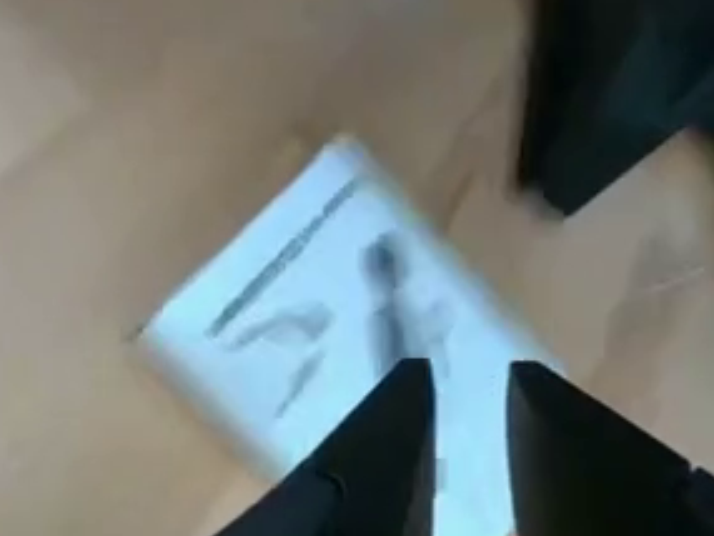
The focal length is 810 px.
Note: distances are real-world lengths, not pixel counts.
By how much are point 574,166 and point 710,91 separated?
4.1 cm

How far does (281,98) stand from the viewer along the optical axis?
0.266 meters

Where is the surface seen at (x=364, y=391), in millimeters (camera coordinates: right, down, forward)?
(2, 37, 246)

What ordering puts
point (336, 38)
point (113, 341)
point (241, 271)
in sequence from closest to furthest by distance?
1. point (113, 341)
2. point (241, 271)
3. point (336, 38)

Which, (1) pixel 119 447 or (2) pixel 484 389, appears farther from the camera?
(2) pixel 484 389

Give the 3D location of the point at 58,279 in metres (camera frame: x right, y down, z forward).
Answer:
(-0.076, 0.003, 0.209)

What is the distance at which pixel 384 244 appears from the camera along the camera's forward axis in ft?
0.881

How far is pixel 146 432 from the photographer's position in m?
0.208

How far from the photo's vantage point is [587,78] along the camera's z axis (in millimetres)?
221

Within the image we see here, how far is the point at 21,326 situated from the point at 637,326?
0.757ft

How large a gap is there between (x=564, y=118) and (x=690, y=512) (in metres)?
0.183

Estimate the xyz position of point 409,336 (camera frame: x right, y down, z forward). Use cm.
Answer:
(1.7, 2.2, 26.2)

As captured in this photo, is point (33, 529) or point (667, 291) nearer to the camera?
point (33, 529)

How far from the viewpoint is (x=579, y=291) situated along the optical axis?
31.2cm

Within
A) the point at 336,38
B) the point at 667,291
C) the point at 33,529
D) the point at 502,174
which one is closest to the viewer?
the point at 33,529

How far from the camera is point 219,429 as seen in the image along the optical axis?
219mm

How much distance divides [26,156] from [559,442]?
0.586 ft

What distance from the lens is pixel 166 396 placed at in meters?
0.214

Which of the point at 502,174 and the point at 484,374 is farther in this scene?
the point at 502,174

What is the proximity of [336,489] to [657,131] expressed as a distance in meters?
0.185

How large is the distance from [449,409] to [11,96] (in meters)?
0.159

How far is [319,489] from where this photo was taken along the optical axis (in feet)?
0.228

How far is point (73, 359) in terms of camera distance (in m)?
0.205
